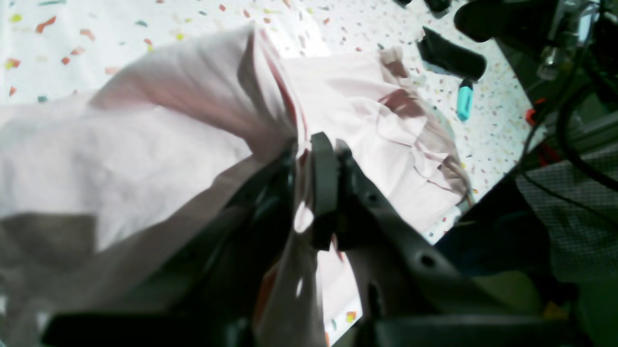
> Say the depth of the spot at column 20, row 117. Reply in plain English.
I'd estimate 6.3 in.
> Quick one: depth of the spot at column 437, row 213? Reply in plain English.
Approximately 11.8 in.
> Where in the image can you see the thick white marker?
This photo doesn't show any thick white marker.
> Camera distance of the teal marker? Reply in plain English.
Estimated at 17.1 in.
